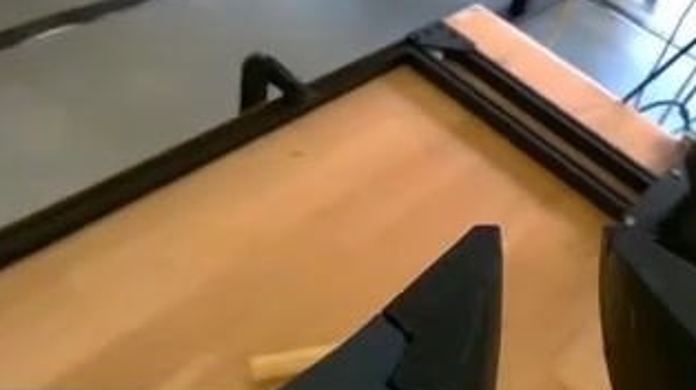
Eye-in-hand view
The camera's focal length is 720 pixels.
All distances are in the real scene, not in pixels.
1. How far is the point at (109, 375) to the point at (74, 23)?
approx. 184.6 centimetres
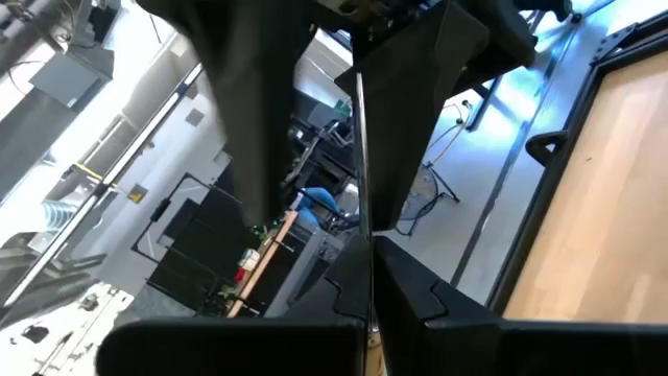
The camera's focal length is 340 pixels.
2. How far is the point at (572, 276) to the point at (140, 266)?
approx. 431.6 centimetres
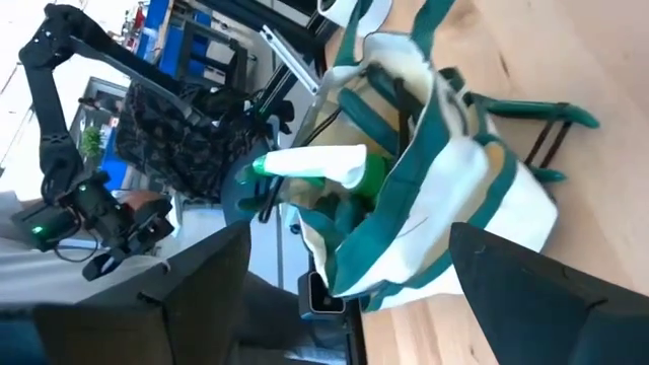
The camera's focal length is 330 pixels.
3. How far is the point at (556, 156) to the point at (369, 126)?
approx. 13.4 centimetres
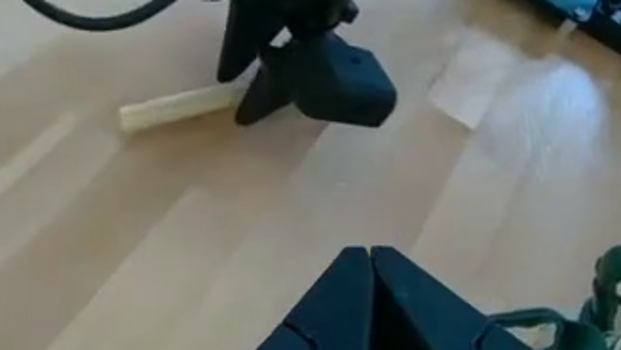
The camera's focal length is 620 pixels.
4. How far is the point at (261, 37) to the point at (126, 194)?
approx. 12.8 centimetres
